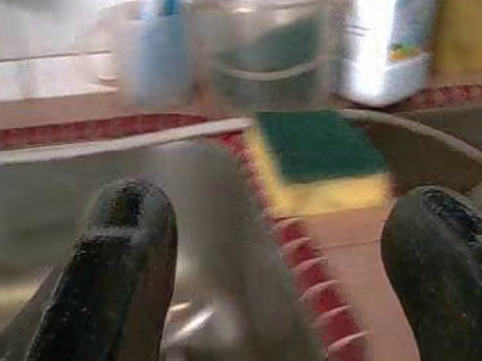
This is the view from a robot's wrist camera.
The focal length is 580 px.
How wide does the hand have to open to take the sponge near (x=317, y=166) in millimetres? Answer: 80
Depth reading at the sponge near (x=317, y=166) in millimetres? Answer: 352
